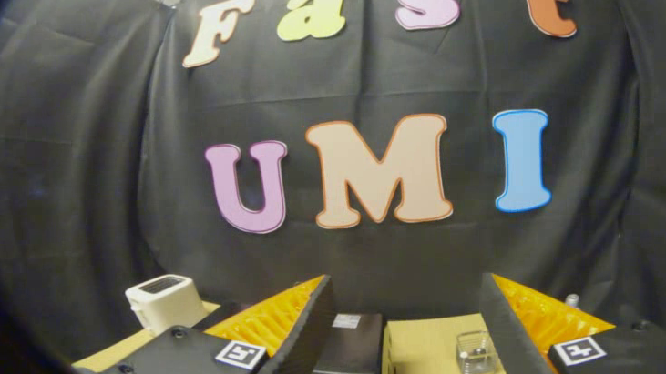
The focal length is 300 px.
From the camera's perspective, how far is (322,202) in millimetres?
783

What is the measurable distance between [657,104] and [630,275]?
2.010 ft

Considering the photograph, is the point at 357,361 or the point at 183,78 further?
the point at 183,78

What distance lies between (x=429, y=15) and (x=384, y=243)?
736mm

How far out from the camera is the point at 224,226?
88.8 centimetres

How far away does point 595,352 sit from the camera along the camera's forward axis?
4.7cm

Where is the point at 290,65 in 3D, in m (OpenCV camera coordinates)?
(-0.141, -0.391, 0.790)

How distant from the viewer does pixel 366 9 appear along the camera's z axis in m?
0.716

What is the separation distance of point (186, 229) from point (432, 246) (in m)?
0.793

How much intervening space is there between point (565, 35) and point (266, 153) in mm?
959

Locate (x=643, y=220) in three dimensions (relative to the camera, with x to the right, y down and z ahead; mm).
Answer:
(840, 145, 487)

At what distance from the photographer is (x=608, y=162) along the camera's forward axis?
22.44 inches

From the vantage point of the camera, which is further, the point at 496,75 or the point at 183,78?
the point at 183,78

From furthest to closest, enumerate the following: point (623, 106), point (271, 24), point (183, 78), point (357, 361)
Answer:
point (183, 78) > point (271, 24) > point (623, 106) > point (357, 361)

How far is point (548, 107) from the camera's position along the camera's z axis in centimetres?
60.5

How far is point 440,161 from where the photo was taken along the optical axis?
69.3 cm

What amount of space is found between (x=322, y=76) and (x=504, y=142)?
0.523 meters

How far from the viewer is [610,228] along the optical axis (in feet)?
1.936

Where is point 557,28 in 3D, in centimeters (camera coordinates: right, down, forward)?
(62.0, -53.4, 56.4)

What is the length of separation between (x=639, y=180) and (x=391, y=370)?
0.873 metres

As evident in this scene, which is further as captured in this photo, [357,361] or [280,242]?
[280,242]

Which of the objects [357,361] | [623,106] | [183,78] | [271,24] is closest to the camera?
[357,361]

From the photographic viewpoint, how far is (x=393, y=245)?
0.749 meters
